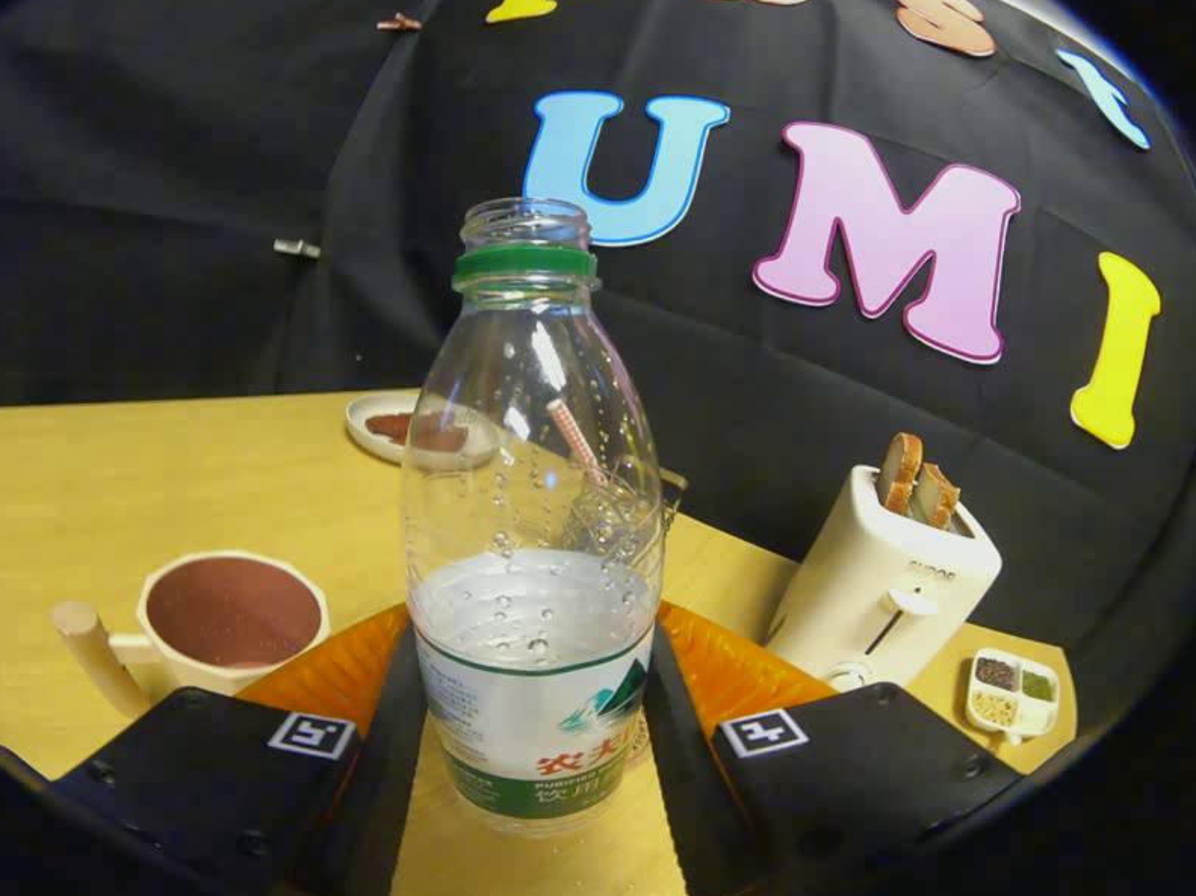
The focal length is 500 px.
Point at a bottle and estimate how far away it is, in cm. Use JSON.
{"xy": [529, 484], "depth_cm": 8.9}
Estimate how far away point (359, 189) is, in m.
0.953
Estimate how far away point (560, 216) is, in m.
0.096
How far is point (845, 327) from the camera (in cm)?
51.4
